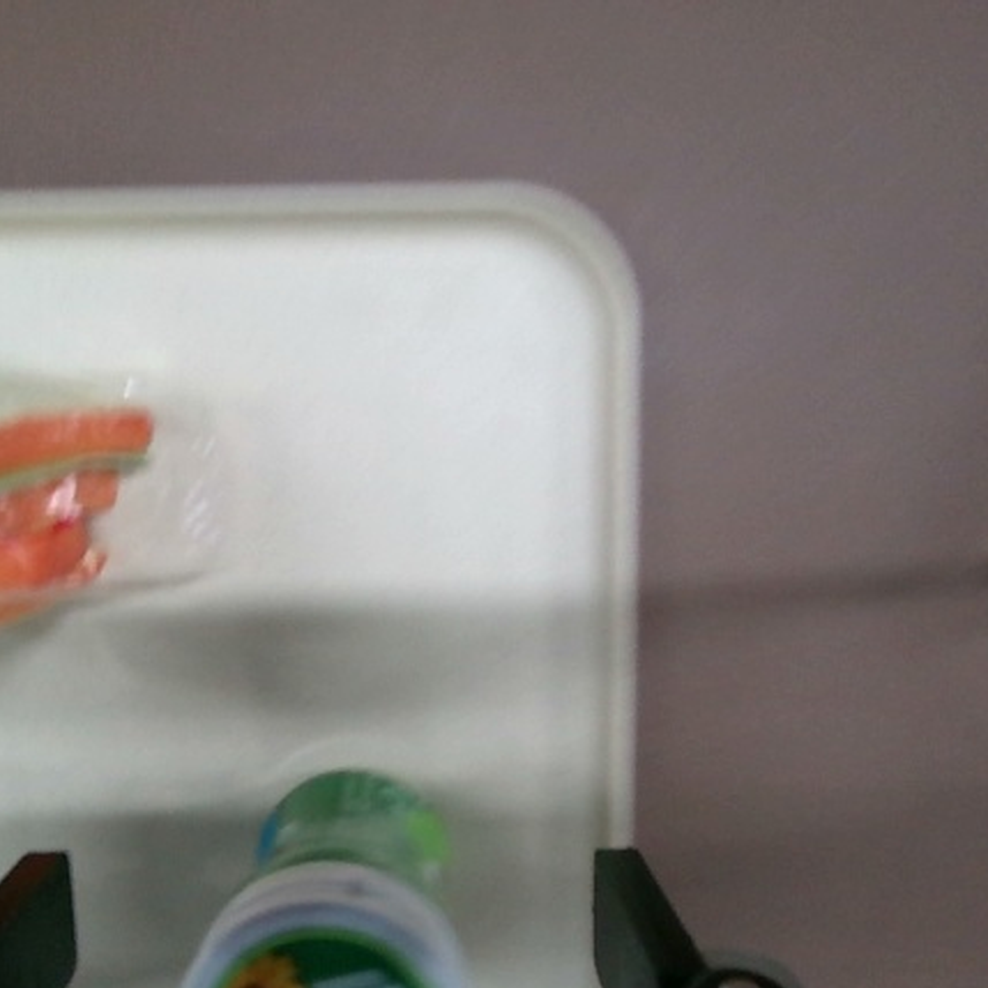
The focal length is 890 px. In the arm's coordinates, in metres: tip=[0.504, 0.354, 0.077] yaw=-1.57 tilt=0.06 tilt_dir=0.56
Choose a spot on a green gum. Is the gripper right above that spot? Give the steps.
Green gum: pixel (337, 968)
Spot straight below the gripper: (374, 723)
Offset right in the image ≈ -0.002 m
Offset up in the image ≈ -0.022 m
Image right, in the arm's axes = (cos(yaw), sin(yaw)) = (cos(-1.57), sin(-1.57)) = (0.001, -1.000)
Image up, in the arm's axes = (-sin(yaw), cos(yaw)) = (1.000, 0.001)
Move = offset right × image right + offset up × image up = -0.002 × (0.001, -1.000) + (-0.022) × (1.000, 0.001) = (-0.022, 0.002) m
New position = tip + move = (0.504, 0.354) + (-0.022, 0.002) = (0.482, 0.356) m
Length of the move = √((-0.022)² + 0.002²) = 0.022 m
Lined up (within 0.02 m)? 0.022 ≥ 0.02, so no
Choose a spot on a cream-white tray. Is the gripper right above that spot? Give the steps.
Cream-white tray: pixel (413, 413)
Spot straight below the gripper: (374, 723)
Offset right in the image ≈ 0.013 m
Offset up in the image ≈ 0.084 m
Image right, in the arm's axes = (cos(yaw), sin(yaw)) = (cos(-1.57), sin(-1.57)) = (0.001, -1.000)
Image up, in the arm's axes = (-sin(yaw), cos(yaw)) = (1.000, 0.001)
Move = offset right × image right + offset up × image up = 0.013 × (0.001, -1.000) + 0.084 × (1.000, 0.001) = (0.084, -0.013) m
New position = tip + move = (0.504, 0.354) + (0.084, -0.013) = (0.588, 0.341) m
Length of the move = √(0.084² + (-0.013)²) = 0.085 m
Lined up (within 0.02 m)? 0.085 ≥ 0.02, so no
